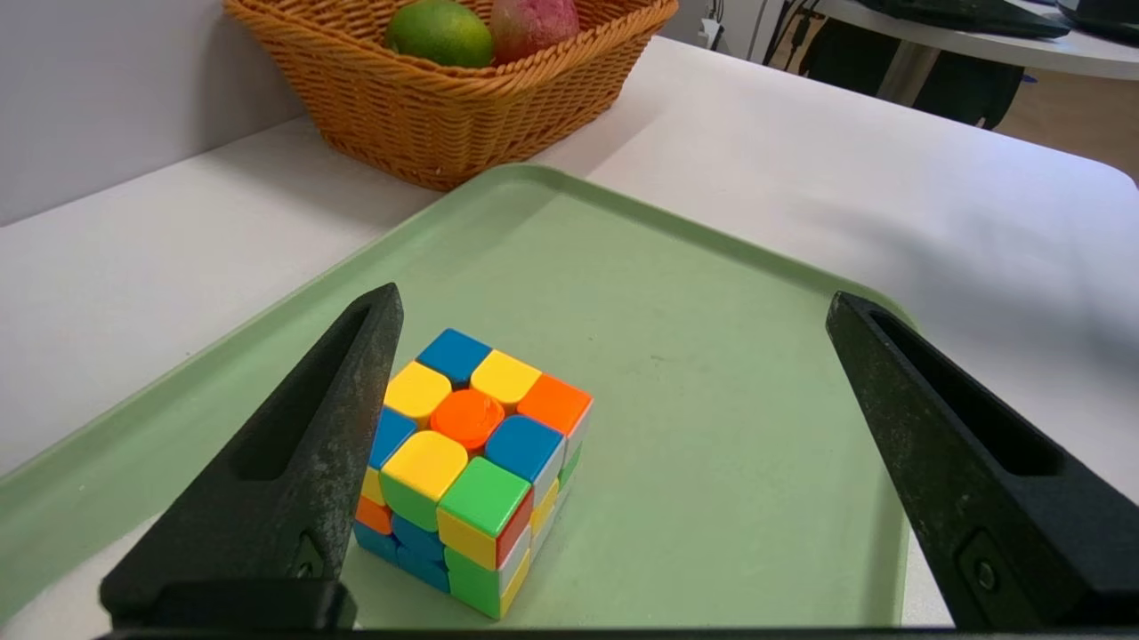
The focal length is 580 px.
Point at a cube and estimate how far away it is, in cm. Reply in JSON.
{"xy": [480, 429], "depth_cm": 16.1}
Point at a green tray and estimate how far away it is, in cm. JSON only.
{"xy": [733, 523], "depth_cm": 21.1}
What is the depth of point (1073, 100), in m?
2.449
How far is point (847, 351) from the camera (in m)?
0.116
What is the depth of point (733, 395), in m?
0.259
